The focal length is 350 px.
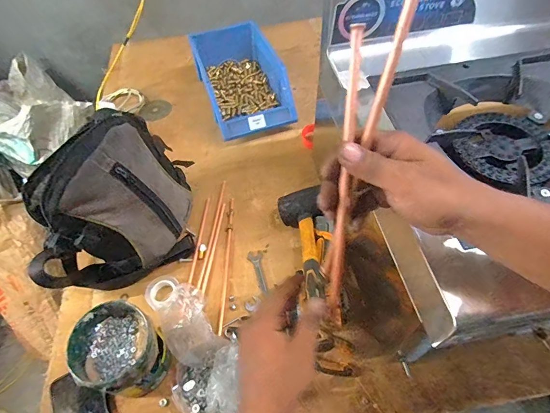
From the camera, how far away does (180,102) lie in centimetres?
97.2

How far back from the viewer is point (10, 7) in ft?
3.38

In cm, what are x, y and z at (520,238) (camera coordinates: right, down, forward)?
(18.7, 2.4, 26.6)

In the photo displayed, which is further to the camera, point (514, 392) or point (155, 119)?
point (155, 119)

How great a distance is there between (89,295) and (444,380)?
634 millimetres

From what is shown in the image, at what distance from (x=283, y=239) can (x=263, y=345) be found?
15.25 inches

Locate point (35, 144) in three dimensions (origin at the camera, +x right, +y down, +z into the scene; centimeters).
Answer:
(-74.4, -19.2, 108.7)

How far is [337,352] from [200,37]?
0.88m

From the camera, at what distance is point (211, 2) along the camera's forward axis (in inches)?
44.33

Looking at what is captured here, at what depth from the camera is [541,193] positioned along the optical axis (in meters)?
0.42

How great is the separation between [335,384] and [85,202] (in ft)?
1.57

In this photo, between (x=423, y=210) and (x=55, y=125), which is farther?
(x=55, y=125)

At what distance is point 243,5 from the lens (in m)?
1.18

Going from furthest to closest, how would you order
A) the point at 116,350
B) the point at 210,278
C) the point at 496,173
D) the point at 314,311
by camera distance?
the point at 210,278
the point at 116,350
the point at 496,173
the point at 314,311

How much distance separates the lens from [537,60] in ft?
1.66

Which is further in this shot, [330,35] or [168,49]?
[168,49]

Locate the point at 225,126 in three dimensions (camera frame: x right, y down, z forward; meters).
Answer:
(-0.118, -0.190, 0.830)

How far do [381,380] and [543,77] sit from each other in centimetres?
50.2

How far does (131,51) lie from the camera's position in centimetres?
113.4

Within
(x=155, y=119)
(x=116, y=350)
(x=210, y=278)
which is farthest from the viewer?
(x=155, y=119)

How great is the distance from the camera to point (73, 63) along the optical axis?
119.3cm

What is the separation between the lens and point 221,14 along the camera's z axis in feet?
3.83

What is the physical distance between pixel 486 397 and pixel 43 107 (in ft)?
4.16
